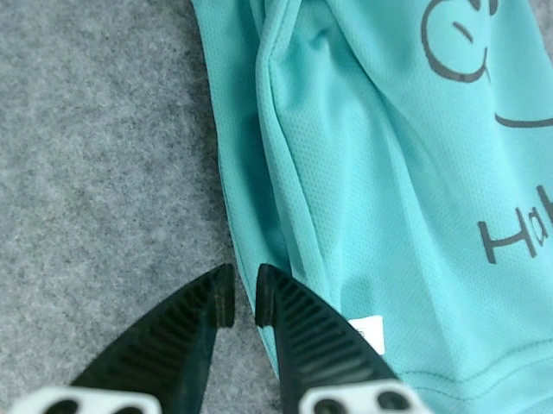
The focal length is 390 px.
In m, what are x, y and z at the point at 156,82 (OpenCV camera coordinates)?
(-0.045, -0.047, 0.155)

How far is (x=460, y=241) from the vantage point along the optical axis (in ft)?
0.467

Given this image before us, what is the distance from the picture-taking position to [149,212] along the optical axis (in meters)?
0.155

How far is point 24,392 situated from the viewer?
154mm

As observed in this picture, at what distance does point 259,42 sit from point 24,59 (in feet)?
0.304

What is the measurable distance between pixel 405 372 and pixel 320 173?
8.0 centimetres

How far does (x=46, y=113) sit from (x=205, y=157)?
6.4 centimetres

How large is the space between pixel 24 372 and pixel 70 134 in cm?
9.5

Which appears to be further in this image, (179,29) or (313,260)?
(179,29)

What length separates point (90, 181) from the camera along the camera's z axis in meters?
0.154

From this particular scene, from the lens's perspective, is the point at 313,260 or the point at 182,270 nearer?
the point at 313,260

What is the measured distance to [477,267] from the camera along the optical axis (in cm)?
14.4

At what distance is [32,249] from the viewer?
0.154 metres

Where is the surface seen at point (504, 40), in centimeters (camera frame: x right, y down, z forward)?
(9.0, -6.3, 15.1)

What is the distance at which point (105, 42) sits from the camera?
15.4 cm

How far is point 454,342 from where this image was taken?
143mm

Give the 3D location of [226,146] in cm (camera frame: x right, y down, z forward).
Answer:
(-1.6, -2.1, 14.5)

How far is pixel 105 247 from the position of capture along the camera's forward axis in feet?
0.507

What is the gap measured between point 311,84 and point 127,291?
10.5cm
